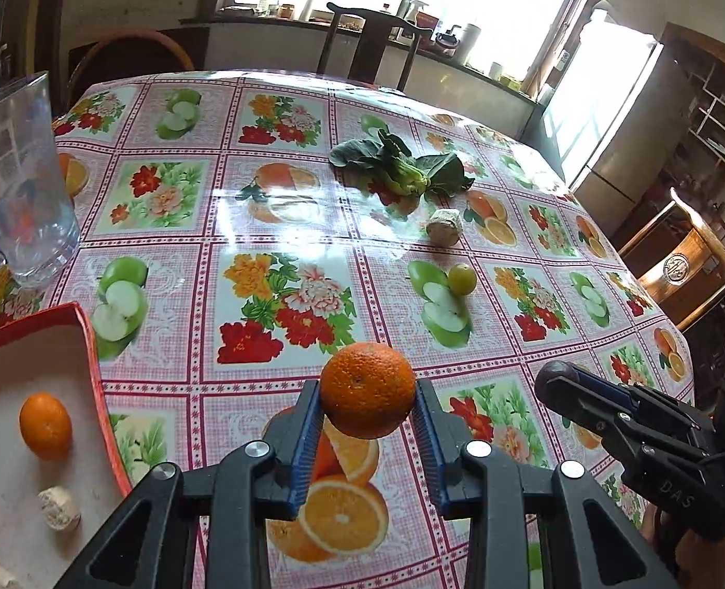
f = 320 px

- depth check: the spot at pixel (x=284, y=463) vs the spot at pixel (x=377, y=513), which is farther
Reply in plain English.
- The more distant is the spot at pixel (x=377, y=513).
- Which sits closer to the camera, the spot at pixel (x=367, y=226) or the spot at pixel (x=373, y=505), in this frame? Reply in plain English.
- The spot at pixel (x=373, y=505) sits closer.
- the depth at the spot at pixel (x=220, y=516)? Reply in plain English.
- Roughly 2.0 in.
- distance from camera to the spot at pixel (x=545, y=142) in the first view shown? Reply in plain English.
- About 55.4 in from the camera.
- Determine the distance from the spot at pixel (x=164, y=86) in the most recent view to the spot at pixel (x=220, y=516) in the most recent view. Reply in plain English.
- roughly 17.3 in
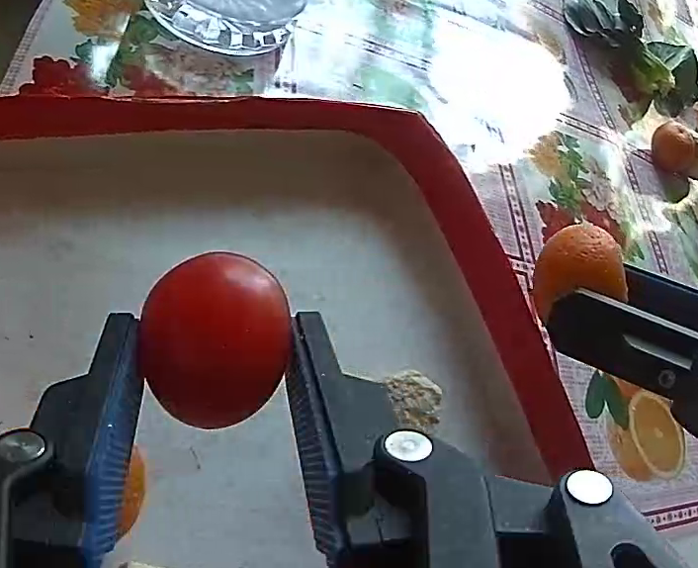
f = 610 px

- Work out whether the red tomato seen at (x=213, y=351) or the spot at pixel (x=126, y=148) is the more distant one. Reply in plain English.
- The spot at pixel (x=126, y=148), it's more distant.
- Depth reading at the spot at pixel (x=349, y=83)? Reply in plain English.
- Roughly 11.2 in from the viewpoint.
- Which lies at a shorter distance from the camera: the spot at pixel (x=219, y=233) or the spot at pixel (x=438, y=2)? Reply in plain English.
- The spot at pixel (x=219, y=233) is nearer the lens.
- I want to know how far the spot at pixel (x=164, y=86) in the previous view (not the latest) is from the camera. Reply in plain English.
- Somewhere near 10.9 in.
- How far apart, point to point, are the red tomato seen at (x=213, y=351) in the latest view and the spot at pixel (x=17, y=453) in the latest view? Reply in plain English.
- Just about 1.6 in.
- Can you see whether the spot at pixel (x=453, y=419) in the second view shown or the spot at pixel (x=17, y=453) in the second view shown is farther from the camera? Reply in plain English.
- That's the spot at pixel (x=453, y=419) in the second view shown.
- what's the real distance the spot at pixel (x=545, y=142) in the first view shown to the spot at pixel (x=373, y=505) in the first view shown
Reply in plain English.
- Roughly 73.8 in.
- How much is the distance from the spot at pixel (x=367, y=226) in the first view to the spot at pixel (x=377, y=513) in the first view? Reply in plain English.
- It comes to 9.2 in.
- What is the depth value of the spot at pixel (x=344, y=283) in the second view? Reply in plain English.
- About 8.7 in from the camera.
